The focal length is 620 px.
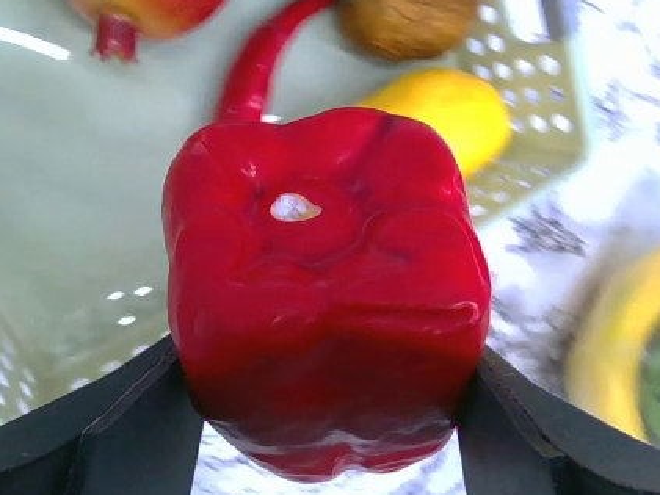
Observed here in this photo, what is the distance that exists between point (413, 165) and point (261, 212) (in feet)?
0.10

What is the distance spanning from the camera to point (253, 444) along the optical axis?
0.416ft

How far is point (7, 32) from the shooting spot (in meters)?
0.26

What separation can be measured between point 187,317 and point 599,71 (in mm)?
376

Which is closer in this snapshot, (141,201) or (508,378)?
(508,378)

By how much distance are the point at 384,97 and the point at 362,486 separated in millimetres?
239

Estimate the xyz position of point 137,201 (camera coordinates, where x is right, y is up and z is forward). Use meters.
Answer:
(-0.089, 0.021, 0.288)

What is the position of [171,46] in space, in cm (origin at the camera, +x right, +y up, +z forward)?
(-7.1, 9.1, 28.3)

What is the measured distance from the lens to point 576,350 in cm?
41.0

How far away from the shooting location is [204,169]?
0.12 metres

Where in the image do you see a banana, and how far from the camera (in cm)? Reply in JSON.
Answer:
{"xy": [624, 328], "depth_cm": 37.2}

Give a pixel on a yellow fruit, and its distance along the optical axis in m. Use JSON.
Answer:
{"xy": [452, 116], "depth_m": 0.292}

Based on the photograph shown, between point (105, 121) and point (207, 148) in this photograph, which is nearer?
point (207, 148)

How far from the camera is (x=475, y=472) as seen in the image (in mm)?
111

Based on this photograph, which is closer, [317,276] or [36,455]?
[36,455]

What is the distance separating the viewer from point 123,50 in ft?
0.78

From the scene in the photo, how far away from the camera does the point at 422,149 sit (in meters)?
0.13

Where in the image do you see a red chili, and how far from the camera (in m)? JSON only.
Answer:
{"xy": [259, 54], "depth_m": 0.284}

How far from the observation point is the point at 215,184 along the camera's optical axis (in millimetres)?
122

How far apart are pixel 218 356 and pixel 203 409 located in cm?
1.8

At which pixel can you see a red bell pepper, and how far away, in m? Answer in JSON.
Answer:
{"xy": [326, 289], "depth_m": 0.109}
